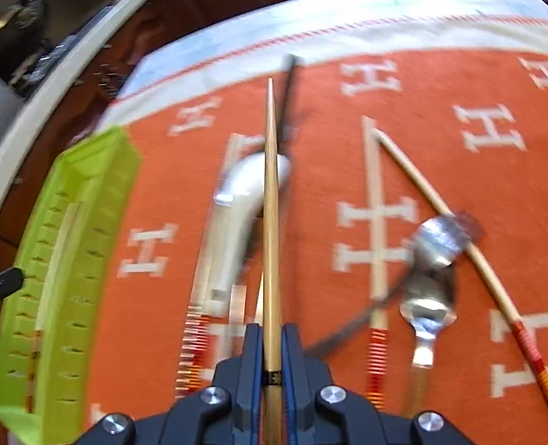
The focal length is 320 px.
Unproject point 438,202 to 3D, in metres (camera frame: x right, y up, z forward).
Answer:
(0.094, 0.013, 0.166)

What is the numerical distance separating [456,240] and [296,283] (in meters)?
0.09

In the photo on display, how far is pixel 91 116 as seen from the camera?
0.53m

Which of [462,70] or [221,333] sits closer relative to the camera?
[221,333]

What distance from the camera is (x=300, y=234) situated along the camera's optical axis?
0.20 metres

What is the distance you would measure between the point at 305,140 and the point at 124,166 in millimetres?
172

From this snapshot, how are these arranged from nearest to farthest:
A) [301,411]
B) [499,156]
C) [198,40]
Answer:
[301,411] → [499,156] → [198,40]

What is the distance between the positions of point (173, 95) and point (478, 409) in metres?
0.41

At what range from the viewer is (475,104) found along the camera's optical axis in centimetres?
19.3

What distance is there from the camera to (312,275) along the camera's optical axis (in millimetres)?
179

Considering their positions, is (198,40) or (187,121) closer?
(187,121)

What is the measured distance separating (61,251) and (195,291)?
0.656 feet

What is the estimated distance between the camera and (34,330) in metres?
0.24

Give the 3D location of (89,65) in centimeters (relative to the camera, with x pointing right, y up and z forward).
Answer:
(-37.0, 32.9, 51.2)

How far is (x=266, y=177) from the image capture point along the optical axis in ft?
0.50

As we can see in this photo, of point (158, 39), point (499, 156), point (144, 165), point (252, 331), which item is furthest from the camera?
point (158, 39)

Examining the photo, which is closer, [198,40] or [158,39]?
[198,40]

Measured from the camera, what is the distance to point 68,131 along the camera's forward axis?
0.48 m

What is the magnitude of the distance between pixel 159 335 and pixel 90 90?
559mm

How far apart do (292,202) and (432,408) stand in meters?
0.15

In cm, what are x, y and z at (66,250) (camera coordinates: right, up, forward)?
(-22.3, -2.5, 28.9)

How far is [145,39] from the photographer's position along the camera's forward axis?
67.9 cm

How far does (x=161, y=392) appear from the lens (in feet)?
0.57
